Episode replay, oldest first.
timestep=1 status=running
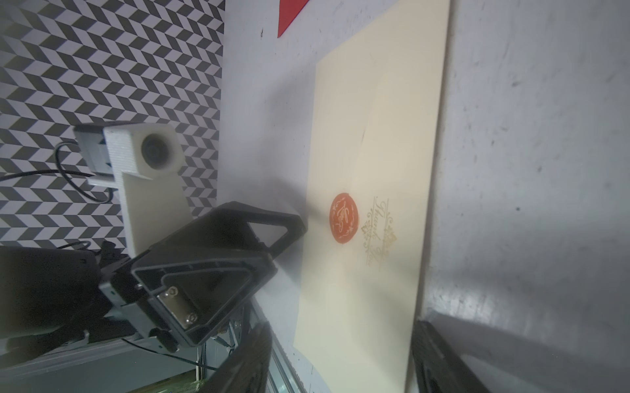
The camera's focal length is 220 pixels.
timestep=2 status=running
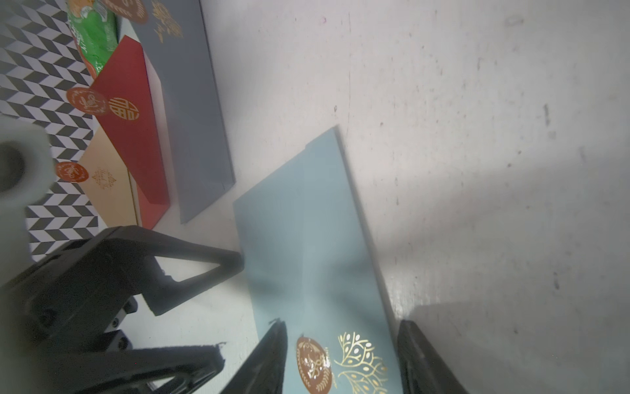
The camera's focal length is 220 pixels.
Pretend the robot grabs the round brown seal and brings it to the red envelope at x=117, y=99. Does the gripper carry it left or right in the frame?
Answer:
left
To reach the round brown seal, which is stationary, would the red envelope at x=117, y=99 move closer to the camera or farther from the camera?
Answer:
closer
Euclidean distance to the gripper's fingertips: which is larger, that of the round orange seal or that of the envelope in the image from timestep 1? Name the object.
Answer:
the envelope
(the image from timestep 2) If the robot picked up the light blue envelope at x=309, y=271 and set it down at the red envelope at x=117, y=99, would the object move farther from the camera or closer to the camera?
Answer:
farther
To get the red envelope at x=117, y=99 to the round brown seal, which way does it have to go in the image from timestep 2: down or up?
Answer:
down
